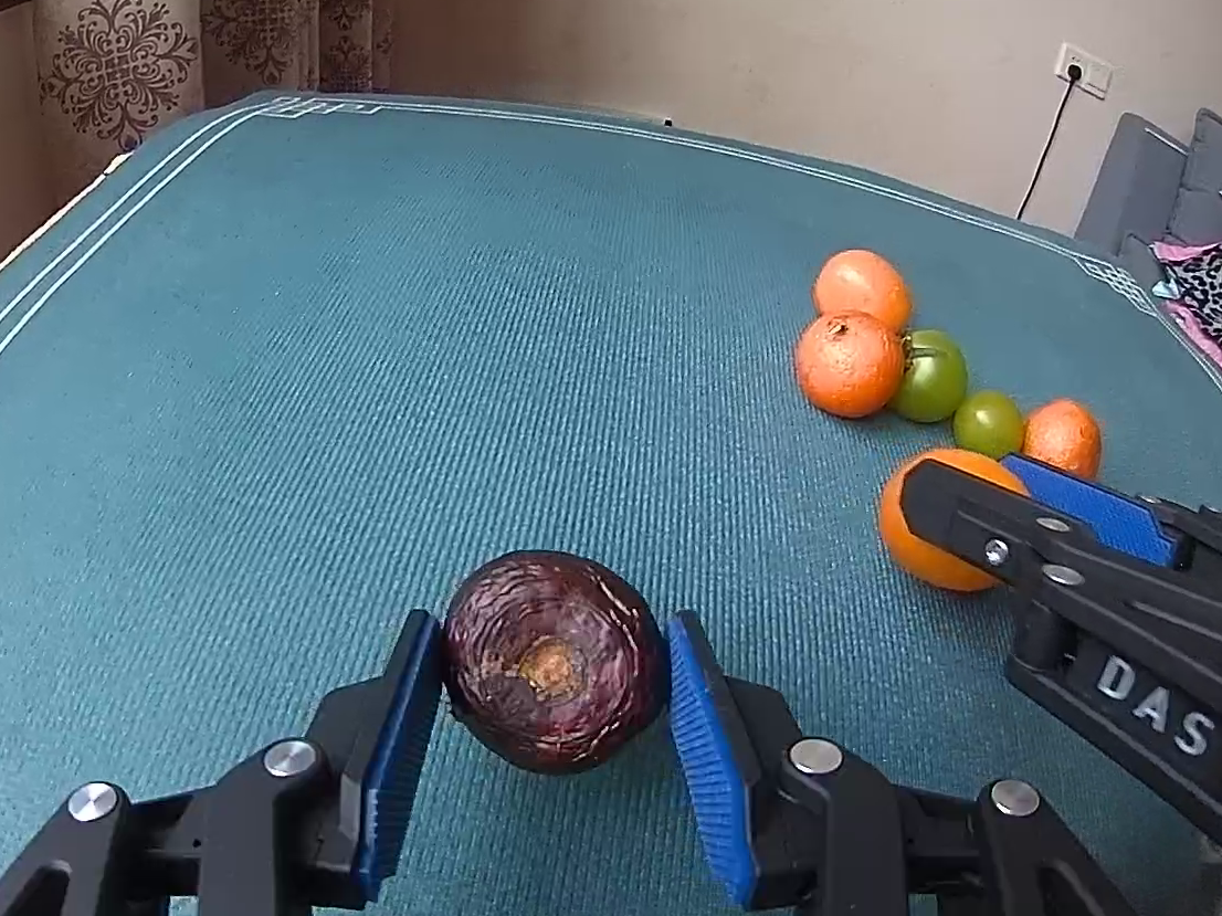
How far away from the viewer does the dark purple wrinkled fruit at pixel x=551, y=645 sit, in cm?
11.3 centimetres

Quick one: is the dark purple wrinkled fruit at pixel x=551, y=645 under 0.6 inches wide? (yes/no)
no

